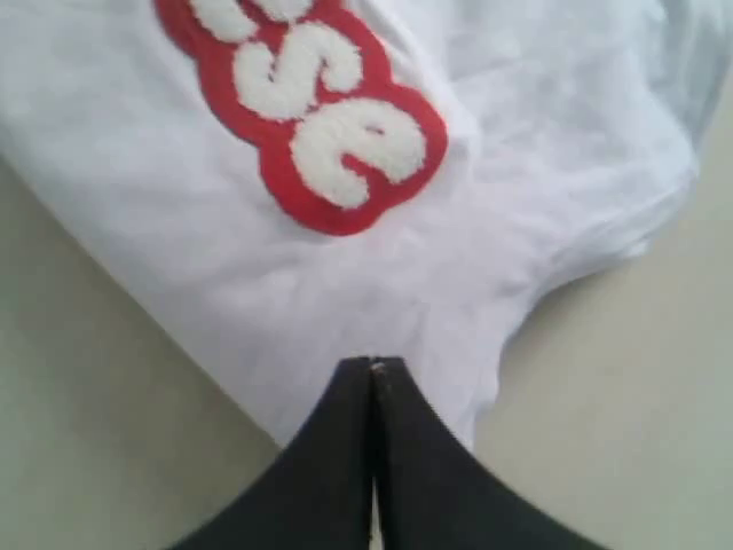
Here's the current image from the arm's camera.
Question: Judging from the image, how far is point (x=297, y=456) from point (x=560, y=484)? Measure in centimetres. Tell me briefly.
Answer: roughly 20 cm

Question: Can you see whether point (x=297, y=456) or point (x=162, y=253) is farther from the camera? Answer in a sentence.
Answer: My answer is point (x=162, y=253).

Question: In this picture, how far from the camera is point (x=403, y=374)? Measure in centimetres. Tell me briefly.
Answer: About 11 cm.

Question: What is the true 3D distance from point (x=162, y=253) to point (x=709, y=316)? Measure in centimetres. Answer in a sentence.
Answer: My estimate is 26 cm.

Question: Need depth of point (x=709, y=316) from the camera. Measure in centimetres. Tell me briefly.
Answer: Close to 28 cm.

